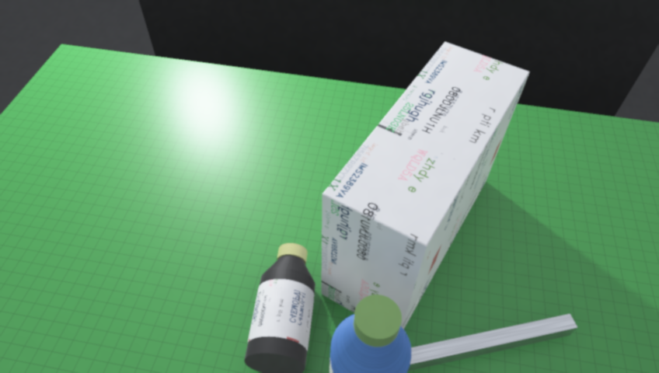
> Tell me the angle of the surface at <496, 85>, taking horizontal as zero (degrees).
0
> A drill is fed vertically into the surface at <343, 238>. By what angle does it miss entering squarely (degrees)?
90
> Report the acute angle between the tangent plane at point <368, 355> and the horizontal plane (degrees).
66
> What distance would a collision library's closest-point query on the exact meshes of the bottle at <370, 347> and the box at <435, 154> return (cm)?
4.3
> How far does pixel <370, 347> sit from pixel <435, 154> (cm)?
17.5
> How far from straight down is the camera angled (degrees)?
39
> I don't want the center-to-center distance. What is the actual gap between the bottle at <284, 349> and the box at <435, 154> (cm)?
0.7
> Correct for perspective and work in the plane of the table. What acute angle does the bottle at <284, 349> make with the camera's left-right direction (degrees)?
85
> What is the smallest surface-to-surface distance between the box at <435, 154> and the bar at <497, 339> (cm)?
1.8
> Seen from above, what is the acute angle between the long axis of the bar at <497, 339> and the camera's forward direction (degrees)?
76
